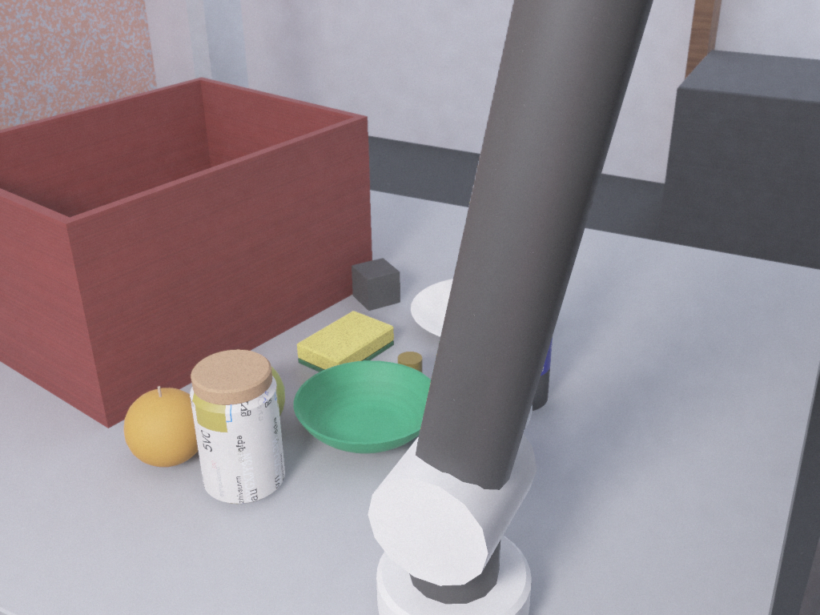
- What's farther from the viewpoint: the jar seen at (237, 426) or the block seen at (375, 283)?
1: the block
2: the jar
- 1
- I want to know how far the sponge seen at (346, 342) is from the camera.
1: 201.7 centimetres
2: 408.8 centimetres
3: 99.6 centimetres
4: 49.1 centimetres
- 3
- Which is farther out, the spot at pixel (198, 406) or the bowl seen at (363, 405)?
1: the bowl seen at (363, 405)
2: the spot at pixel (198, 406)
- 1
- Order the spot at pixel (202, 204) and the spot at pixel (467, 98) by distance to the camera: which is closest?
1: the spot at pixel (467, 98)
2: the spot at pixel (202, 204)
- 2
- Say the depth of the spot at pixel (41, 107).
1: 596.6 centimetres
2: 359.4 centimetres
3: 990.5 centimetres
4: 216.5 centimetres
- 2
